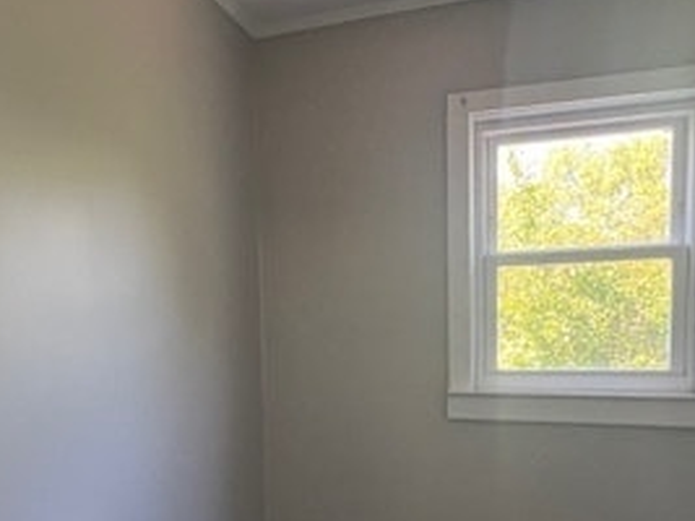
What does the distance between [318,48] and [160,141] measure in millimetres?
917

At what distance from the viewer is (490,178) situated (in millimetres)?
2608

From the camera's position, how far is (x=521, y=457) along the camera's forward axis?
8.06 ft

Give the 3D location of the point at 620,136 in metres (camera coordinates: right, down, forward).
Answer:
(0.87, -0.37, 2.55)

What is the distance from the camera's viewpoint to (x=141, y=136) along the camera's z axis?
1898 millimetres

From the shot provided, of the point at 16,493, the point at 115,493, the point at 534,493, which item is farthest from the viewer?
the point at 534,493

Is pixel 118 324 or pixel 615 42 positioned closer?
pixel 118 324

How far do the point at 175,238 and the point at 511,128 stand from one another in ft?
4.01

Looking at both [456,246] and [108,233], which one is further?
[456,246]

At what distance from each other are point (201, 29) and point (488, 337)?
1.40 meters

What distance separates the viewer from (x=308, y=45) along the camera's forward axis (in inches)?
107

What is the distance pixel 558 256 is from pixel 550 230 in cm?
9

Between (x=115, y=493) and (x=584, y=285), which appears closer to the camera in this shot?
(x=115, y=493)

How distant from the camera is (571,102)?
249cm

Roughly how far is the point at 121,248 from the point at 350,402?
117 centimetres

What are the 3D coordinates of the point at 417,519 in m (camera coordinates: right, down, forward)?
(0.25, 0.96, 2.52)

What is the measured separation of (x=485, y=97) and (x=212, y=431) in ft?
4.71

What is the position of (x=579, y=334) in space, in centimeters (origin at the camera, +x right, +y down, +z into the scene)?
(77, 28, 252)

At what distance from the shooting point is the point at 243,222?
8.43 ft

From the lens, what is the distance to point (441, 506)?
2499mm

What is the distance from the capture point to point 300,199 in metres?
2.68

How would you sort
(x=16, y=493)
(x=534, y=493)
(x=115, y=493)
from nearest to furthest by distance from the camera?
(x=16, y=493), (x=115, y=493), (x=534, y=493)

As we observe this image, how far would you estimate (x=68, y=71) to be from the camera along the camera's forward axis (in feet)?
5.24
